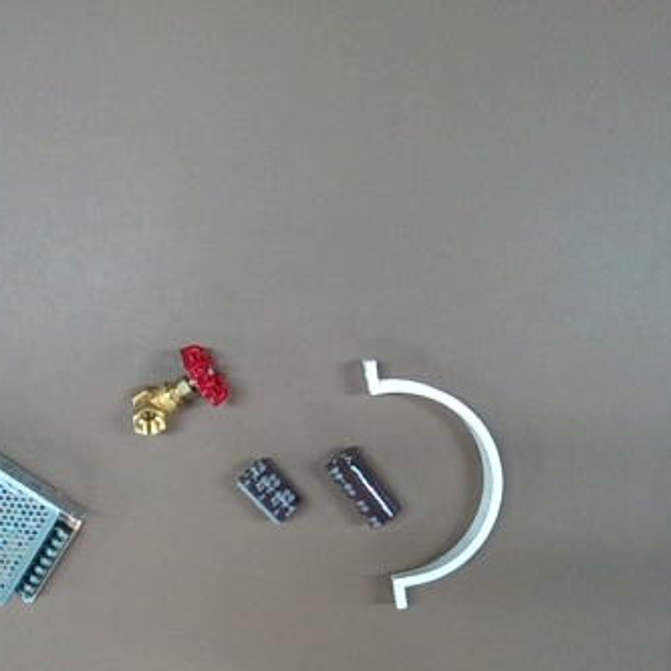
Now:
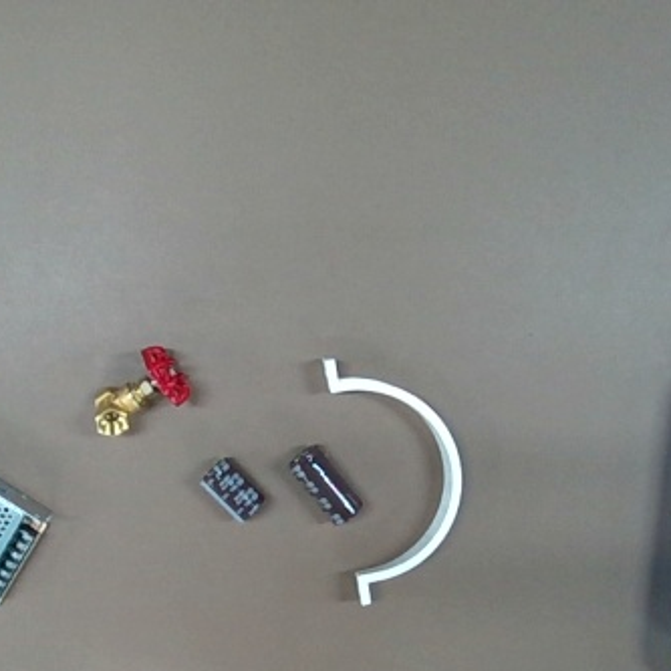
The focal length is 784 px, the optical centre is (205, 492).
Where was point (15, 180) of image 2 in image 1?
[54, 175]
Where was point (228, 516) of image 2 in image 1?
[264, 517]
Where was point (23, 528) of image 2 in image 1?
[58, 526]
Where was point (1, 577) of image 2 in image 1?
[36, 573]
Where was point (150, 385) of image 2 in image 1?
[188, 385]
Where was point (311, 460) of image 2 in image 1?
[349, 462]
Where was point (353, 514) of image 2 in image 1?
[391, 517]
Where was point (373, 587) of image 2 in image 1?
[409, 591]
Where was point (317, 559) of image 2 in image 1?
[353, 561]
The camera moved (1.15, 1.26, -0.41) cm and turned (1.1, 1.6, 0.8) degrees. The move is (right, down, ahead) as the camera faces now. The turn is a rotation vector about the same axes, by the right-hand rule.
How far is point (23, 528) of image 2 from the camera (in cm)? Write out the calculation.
Match in image 1: (58, 526)
Lens distortion: small
Without the rotation = (58, 526) rotated by (-1.1, -1.6, -0.8) degrees = (36, 544)
Parallax in y = 544 - 528 = 16 px
Pixels from centre = 544 - 492 = 52 px
Depth = (focal length * move down - pixels from centre * move ahead) / parallax = (784 * 1.26 - 52 * (-0.41)) / 16 = (987.84 - (-21.32)) / 16 = 1009.16 / 16 = 63.1 cm
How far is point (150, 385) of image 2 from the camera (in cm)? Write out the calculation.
Match in image 1: (188, 385)
Lens distortion: small
Without the rotation = (188, 385) rotated by (-1.1, -1.6, -0.8) degrees = (165, 401)
Parallax in y = 401 - 385 = 16 px
Pixels from centre = 401 - 492 = -91 px
Depth = (focal length * move down - pixels from centre * move ahead) / parallax = (784 * 1.26 - (-91) * (-0.41)) / 16 = (987.84 - 37.31) / 16 = 950.53 / 16 = 59.4 cm
